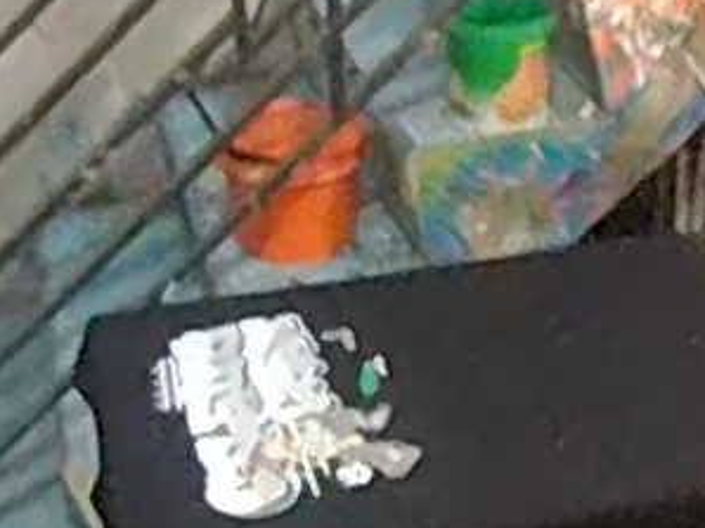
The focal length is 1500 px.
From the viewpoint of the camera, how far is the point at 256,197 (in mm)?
2232

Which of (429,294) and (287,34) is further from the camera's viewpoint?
(287,34)

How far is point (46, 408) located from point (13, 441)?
0.267 ft

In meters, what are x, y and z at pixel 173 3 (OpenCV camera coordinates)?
(-0.307, -0.447, 2.657)

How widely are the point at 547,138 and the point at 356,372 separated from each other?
0.979 meters

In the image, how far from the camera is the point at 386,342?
52.40 inches

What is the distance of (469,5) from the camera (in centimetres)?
211.5

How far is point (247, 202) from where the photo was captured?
2.228m

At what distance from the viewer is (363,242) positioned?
2.321m

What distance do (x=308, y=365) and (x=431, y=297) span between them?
0.417ft

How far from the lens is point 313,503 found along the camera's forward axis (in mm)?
1165

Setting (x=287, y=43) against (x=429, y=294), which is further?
(x=287, y=43)

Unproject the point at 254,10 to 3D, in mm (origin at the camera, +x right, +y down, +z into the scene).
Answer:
(-131, -340, 2071)

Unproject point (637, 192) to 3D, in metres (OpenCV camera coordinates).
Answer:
(0.433, -0.108, 2.274)

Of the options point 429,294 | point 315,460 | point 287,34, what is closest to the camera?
point 315,460

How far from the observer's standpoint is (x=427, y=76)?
2167 mm

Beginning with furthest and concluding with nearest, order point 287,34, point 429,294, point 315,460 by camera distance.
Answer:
1. point 287,34
2. point 429,294
3. point 315,460

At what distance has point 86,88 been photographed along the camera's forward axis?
9.608 ft

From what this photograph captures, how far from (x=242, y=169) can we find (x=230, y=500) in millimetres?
1125

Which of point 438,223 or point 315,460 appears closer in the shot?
point 315,460

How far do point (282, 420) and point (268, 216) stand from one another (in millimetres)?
1030

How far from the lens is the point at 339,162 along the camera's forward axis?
2.275m

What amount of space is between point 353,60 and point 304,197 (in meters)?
0.217
